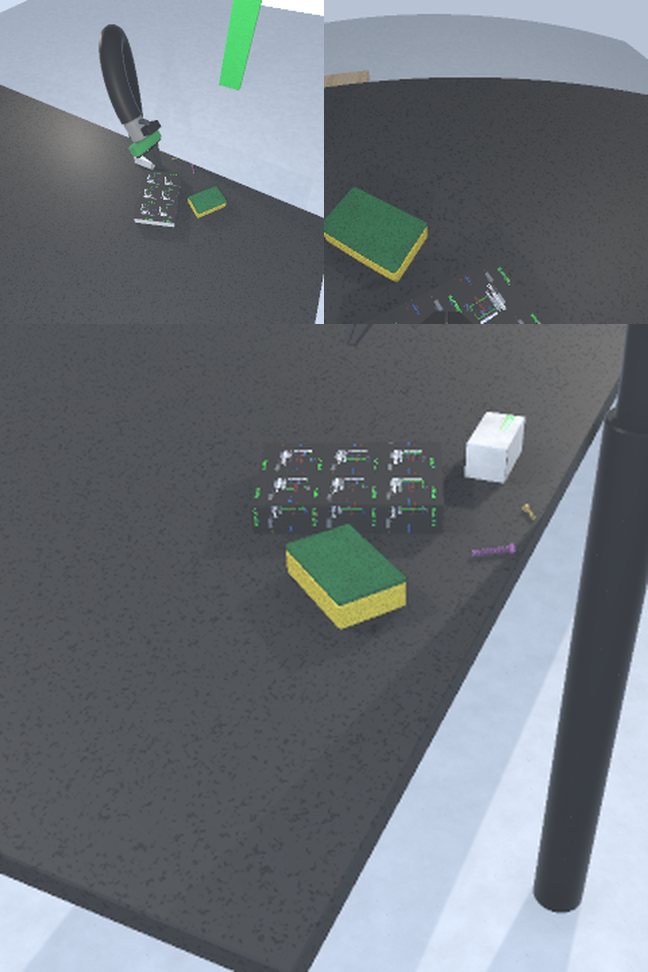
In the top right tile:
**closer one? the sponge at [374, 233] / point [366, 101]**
The sponge at [374, 233]

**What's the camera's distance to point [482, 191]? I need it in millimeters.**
Around 412 mm

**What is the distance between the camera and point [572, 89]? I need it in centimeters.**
Around 71.0 cm

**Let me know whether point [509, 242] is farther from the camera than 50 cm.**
No

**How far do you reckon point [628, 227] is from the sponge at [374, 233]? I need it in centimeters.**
Around 38.6 cm

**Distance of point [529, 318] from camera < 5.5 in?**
No

